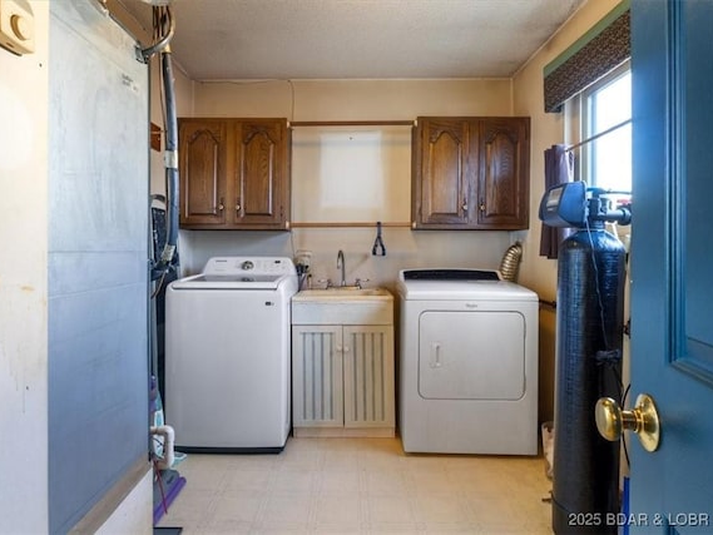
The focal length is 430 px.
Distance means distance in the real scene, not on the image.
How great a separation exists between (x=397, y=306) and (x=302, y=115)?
5.12 feet

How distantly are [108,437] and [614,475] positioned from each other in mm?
1756

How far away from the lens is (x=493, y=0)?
216 cm

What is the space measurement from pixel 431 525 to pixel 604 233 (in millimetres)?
1407

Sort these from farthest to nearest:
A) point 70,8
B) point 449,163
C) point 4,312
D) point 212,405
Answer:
point 449,163, point 212,405, point 70,8, point 4,312

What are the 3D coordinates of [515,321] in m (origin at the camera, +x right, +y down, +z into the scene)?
(0.88, 0.30, 2.41)

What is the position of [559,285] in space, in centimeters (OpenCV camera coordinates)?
(82, 7, 176)

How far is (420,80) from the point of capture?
3152 millimetres

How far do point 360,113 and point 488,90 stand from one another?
3.11 feet

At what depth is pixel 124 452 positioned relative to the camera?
116 cm

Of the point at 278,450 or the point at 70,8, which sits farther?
the point at 278,450

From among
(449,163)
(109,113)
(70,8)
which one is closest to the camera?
(70,8)

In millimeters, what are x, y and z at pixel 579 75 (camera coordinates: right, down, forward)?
(1085, -934, 2116)

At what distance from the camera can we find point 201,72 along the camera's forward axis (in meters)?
3.01

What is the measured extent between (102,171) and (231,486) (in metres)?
1.75

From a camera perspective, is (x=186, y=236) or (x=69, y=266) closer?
(x=69, y=266)

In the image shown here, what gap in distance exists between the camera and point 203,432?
8.03 feet

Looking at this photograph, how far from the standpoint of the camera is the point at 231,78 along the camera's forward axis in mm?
3125

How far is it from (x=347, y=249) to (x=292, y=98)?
1.19 m

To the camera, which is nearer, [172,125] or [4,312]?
[4,312]

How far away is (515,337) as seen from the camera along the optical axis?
7.92 feet

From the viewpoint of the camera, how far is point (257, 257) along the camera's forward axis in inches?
121

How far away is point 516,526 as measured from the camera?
1870mm
